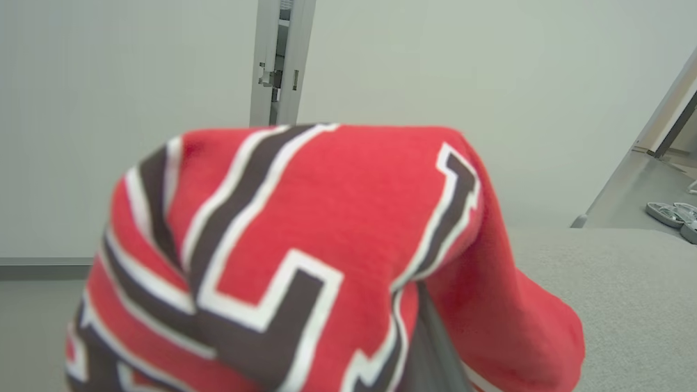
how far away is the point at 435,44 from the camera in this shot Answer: As far as I can tell, the point at 435,44 is 25.1 inches from the camera.
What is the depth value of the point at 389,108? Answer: The distance between the lens and the point at 389,108 is 27.1 inches.
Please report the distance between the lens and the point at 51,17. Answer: The point at 51,17 sits 18.6 inches from the camera.
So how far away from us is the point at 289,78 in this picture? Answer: The distance from the camera to the point at 289,78 comes out to 24.2 inches.
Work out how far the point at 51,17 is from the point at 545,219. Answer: Measured in 3D, the distance from the point at 51,17 to the point at 545,219 is 47.4 inches.
